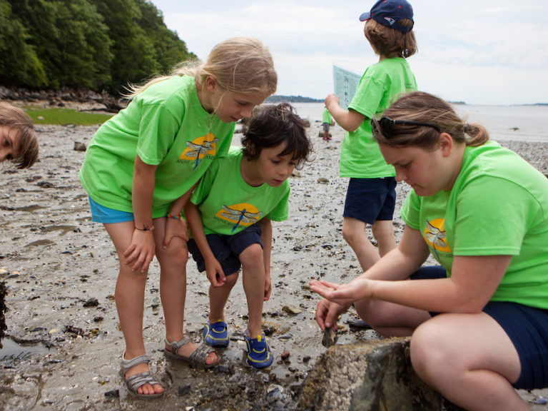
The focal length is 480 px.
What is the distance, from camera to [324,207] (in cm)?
716

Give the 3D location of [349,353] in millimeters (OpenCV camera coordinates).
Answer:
(311, 612, 1975)

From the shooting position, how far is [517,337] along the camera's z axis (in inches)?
74.8

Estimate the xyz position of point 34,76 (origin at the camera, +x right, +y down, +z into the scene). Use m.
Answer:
(-22.54, -12.12, 44.64)

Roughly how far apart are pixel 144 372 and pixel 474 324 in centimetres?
173

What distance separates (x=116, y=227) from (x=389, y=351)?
1.60 meters

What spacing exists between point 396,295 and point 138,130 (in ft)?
5.43

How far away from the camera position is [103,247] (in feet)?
15.8

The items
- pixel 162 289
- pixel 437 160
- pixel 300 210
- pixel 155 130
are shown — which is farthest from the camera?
pixel 300 210

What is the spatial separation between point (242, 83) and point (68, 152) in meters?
10.7

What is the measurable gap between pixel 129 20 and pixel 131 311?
226ft

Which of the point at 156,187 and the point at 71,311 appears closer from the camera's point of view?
the point at 156,187

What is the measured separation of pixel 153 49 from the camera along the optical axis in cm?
7088

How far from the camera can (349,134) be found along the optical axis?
3.58 metres

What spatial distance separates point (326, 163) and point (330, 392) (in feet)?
36.4

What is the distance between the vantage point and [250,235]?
2977mm

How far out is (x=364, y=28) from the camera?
3.58 metres

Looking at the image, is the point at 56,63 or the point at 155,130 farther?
the point at 56,63

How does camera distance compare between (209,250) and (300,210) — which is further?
(300,210)

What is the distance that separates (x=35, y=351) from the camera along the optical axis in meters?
2.96

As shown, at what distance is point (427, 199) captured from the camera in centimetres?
228

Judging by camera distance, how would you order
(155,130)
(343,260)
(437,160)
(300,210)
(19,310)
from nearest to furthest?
1. (437,160)
2. (155,130)
3. (19,310)
4. (343,260)
5. (300,210)

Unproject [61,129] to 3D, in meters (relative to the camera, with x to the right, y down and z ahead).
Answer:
(-8.06, -2.88, 18.01)
